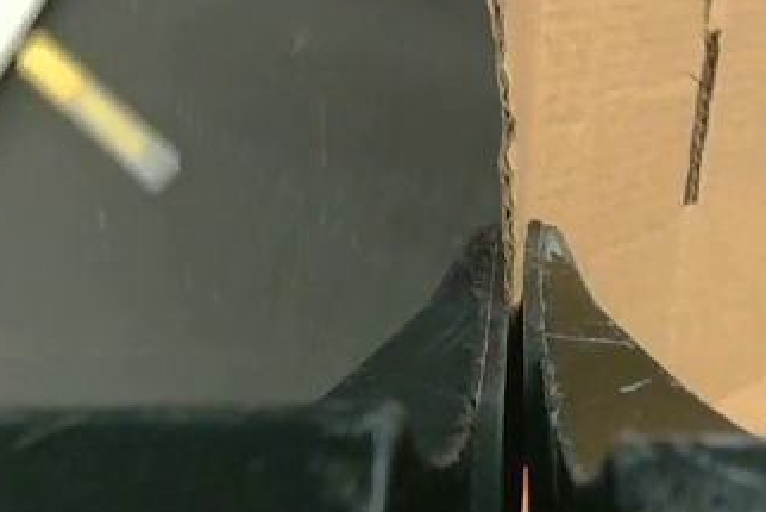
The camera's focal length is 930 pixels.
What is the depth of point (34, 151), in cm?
53.4
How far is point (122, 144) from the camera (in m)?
0.546
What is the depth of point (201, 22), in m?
0.589
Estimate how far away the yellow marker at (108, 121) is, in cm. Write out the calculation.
True size ≈ 12.2 cm
Opposite edges: (24, 46), (171, 177)
Size in the image = √((171 − 24)² + (177 − 46)²) = 197 px
Distance from the camera = focal length × true size ÷ size in the image = 930 × 12.2 ÷ 197 = 57.6 cm
